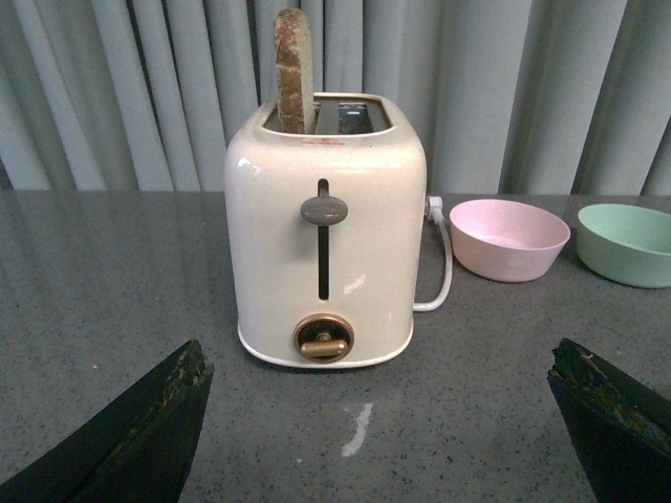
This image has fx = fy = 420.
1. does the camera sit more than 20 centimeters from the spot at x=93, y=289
yes
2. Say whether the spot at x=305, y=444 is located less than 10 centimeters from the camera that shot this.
no
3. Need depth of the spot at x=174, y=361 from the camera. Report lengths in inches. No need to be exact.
3 inches
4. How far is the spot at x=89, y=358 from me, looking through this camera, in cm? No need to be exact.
31 centimeters
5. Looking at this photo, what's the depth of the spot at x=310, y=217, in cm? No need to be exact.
21 centimeters
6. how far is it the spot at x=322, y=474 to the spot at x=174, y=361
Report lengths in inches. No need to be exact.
7 inches
